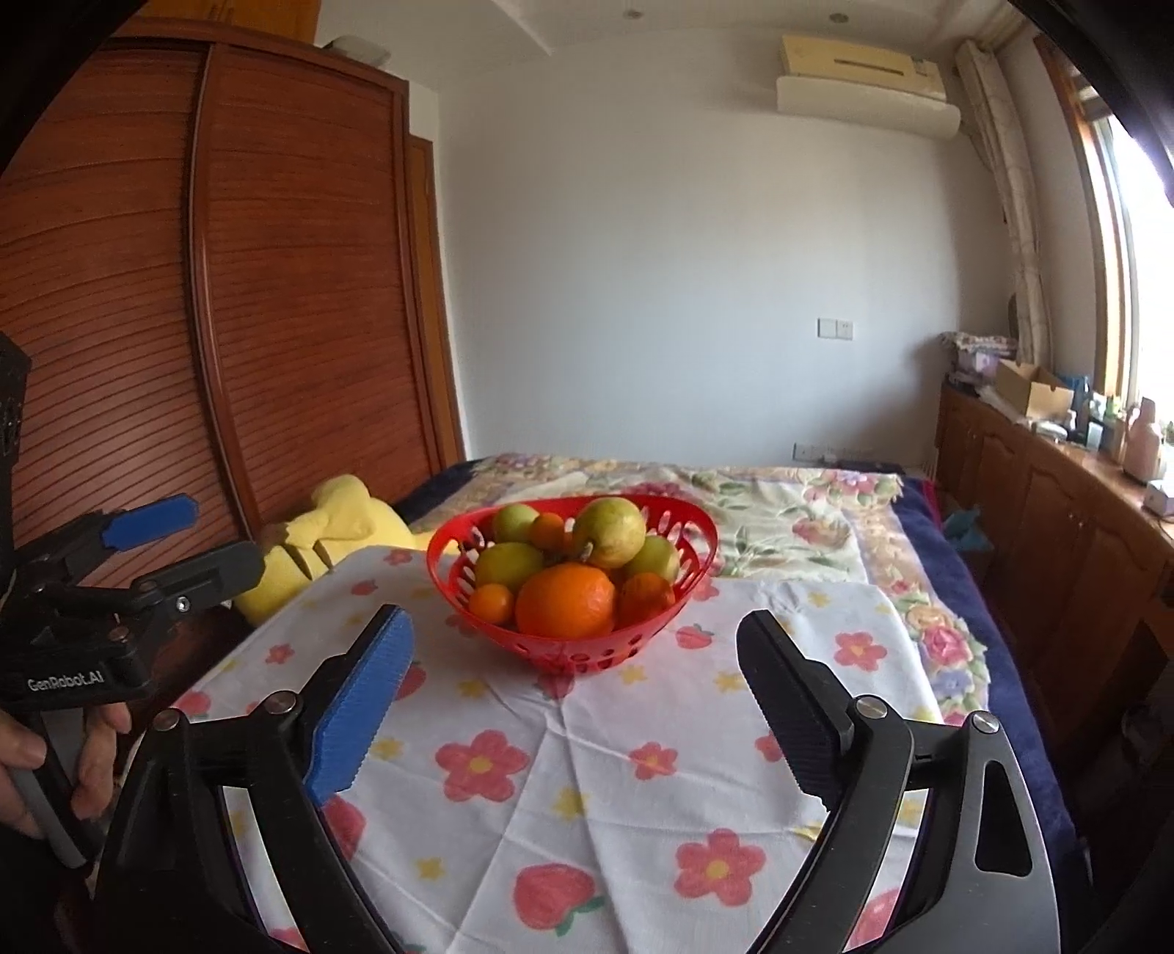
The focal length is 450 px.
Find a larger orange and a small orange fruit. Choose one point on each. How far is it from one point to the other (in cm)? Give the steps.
Larger orange: at (569, 601), depth ≈ 32.7 cm
Small orange fruit: at (491, 601), depth ≈ 34.5 cm
Difference across the image ≈ 6.2 cm
Depth difference = 34.5 − 32.7 = 1.8 cm
Total distance = √(difference across the image² + depth difference²) = √(6.2² + 1.8²) = 6.5 cm
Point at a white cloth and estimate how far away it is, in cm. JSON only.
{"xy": [629, 806], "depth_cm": 23.6}
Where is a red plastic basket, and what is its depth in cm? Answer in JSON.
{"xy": [679, 521], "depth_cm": 42.5}
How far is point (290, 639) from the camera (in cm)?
39.5
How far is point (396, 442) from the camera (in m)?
1.239
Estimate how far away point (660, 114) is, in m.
1.504
